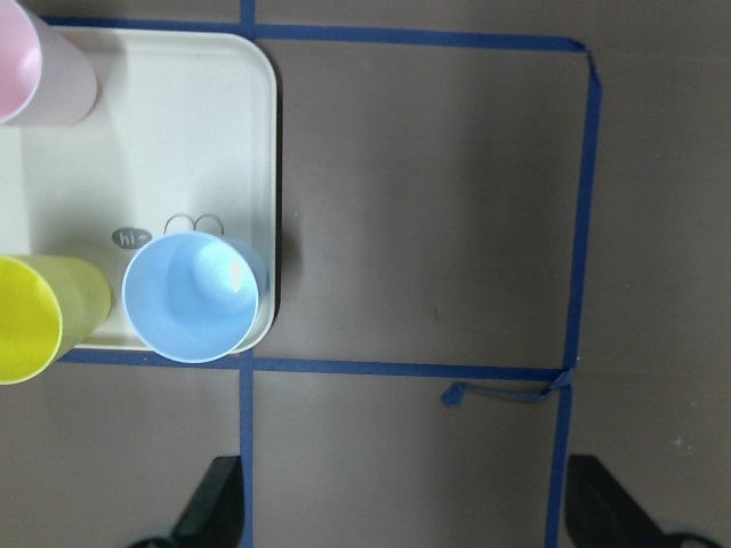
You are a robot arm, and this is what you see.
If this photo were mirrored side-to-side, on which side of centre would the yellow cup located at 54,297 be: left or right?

right

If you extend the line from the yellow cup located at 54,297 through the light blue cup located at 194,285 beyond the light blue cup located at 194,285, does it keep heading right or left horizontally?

right

